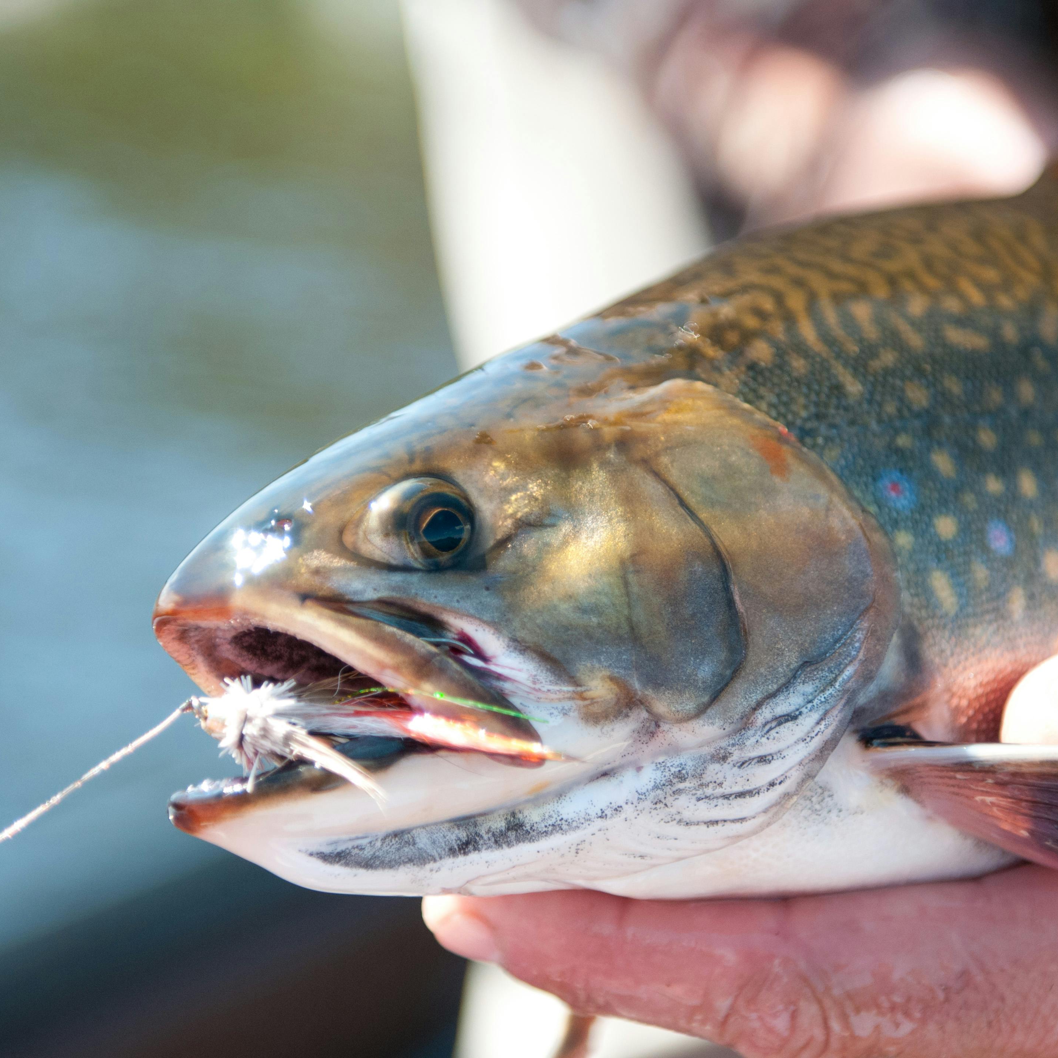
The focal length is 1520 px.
Between the white hackle fly near (x=276, y=730) and the brook trout near (x=805, y=560), the distance is 7.9 cm.
Between the surface at (x=690, y=600) and the surface at (x=480, y=428), the distance is 3.7 cm.
Between the surface at (x=734, y=726) and the surface at (x=957, y=363), the distance is 8.5 cm.
In this image, the depth of the surface at (x=690, y=600) is roughly 20.7 cm.
